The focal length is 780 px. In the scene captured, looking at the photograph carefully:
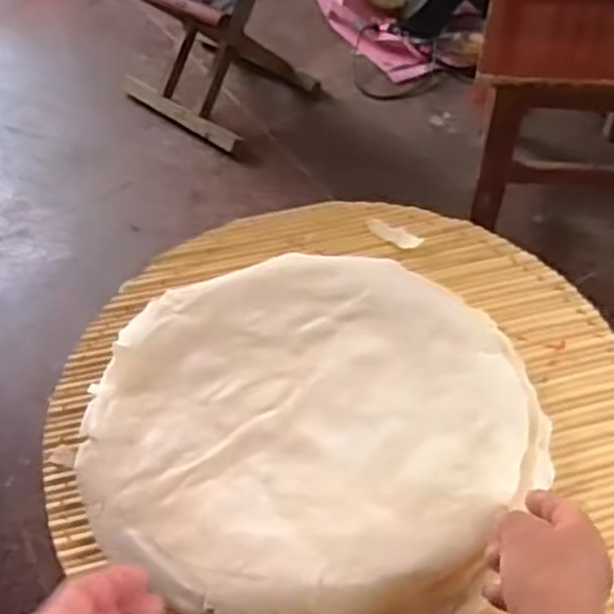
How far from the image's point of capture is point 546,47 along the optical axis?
131.2 cm

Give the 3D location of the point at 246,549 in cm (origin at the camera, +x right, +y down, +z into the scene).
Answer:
(-4.4, 17.7, 56.7)

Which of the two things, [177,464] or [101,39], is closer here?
[177,464]

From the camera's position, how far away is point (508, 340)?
70.5cm

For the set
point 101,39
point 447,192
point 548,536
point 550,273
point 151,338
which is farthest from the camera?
point 101,39

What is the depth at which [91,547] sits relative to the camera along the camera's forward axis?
614 mm

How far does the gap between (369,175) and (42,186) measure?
59.6cm

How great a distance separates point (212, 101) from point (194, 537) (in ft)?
3.300

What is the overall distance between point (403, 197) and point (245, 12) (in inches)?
16.69

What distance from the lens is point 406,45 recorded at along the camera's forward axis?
5.130ft

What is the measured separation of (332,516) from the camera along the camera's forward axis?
582mm

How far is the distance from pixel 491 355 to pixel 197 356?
257 mm

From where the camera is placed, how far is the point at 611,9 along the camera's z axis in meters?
1.244

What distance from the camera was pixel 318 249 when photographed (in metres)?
0.819

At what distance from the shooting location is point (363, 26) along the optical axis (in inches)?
62.99

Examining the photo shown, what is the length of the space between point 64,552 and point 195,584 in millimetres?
125

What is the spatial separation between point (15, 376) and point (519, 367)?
792mm

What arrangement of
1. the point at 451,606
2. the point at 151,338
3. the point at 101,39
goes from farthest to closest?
1. the point at 101,39
2. the point at 151,338
3. the point at 451,606

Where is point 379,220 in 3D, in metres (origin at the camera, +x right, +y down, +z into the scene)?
(0.077, -0.093, 0.831)

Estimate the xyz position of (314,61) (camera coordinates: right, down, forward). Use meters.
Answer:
(0.015, -0.495, 1.559)

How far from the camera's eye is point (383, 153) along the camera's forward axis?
4.639 feet

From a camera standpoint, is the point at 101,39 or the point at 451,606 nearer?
the point at 451,606
